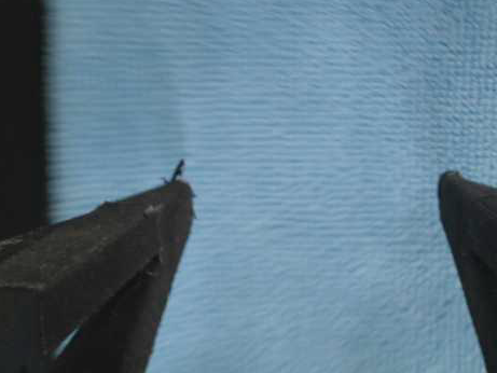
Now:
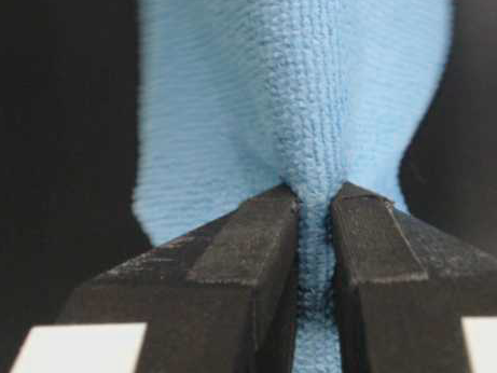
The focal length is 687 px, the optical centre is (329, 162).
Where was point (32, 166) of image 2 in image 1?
out of view
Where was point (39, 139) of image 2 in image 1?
out of view
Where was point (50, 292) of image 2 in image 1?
out of view
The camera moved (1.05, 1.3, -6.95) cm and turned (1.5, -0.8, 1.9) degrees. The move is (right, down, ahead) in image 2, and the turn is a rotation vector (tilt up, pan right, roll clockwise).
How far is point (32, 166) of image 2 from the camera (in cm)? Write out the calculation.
Same point in image 1: out of view, so can't triangulate
Depth: about 24.8 cm
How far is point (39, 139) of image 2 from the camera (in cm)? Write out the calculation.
Same point in image 1: out of view, so can't triangulate
Depth: about 24.6 cm
